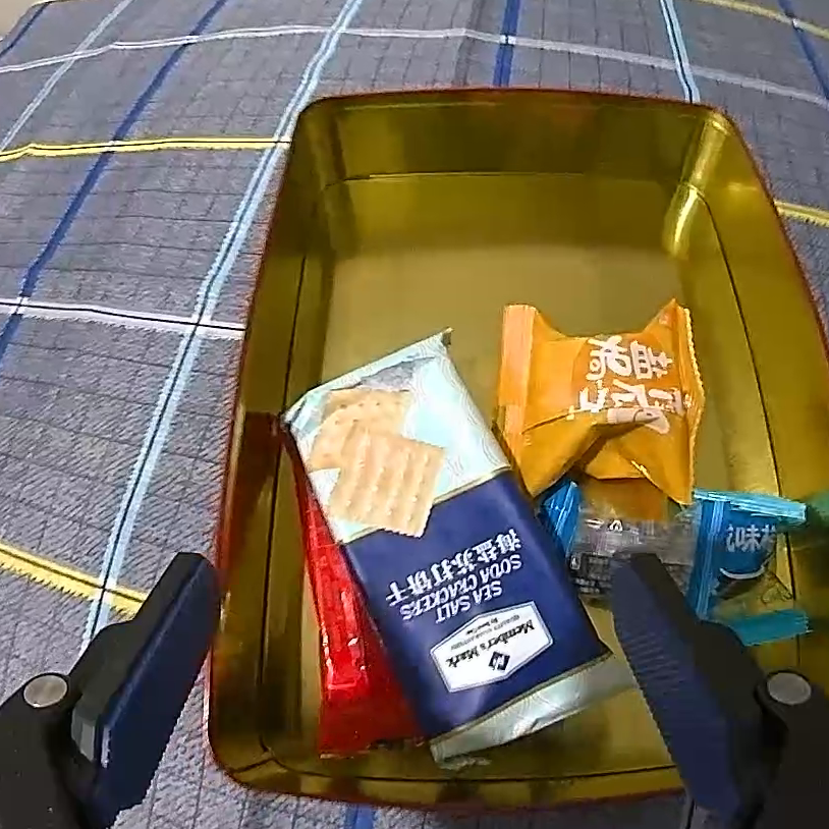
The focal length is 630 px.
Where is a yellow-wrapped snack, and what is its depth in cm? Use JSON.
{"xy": [602, 405], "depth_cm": 17.2}
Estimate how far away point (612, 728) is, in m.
0.167
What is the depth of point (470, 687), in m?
0.150
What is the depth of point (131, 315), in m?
0.248
